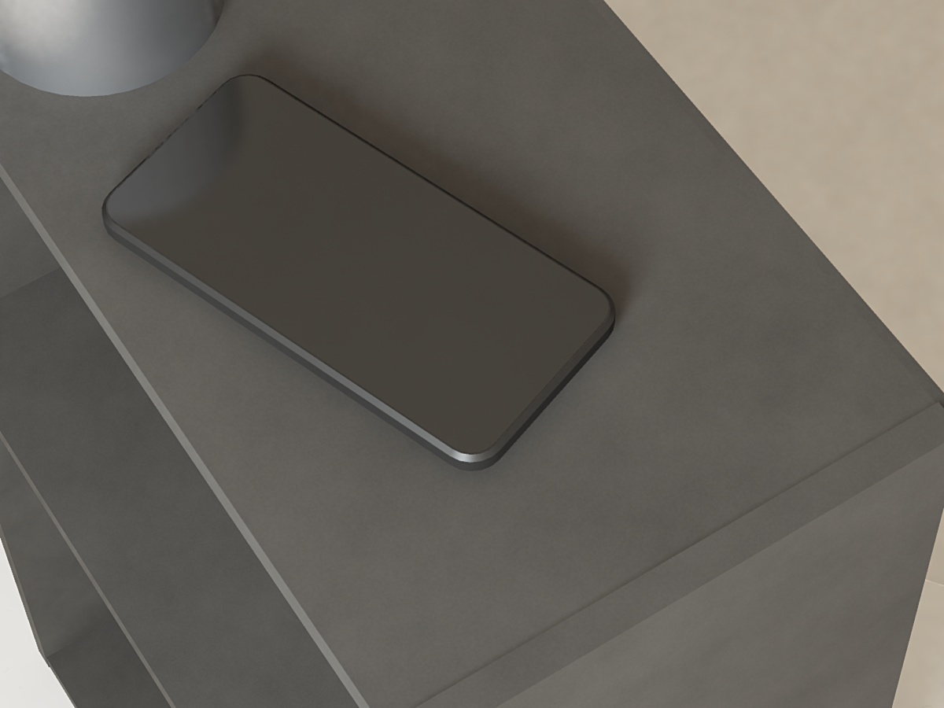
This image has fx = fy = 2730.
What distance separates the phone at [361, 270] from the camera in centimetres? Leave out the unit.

79.4

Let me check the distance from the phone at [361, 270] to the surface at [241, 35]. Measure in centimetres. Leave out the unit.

10.3

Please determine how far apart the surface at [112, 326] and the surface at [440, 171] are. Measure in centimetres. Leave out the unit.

11.0

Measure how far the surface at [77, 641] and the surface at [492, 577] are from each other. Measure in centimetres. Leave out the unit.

73.7

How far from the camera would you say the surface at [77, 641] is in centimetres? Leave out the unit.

144.7

